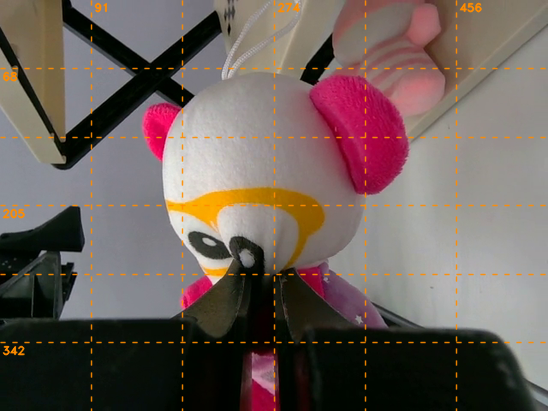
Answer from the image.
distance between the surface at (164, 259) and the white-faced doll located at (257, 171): 65.7 centimetres
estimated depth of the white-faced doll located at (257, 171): 10.3 centimetres
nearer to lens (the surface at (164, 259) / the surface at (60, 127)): The surface at (60, 127)
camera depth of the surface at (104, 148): 65.3 centimetres
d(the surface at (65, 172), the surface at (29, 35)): 36.3 centimetres
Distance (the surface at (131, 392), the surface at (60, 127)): 37.1 centimetres
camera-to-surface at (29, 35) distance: 32.4 centimetres
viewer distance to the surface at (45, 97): 32.6 centimetres
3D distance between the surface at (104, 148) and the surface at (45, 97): 34.4 centimetres
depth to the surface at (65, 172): 63.4 centimetres
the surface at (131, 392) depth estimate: 3.0 centimetres
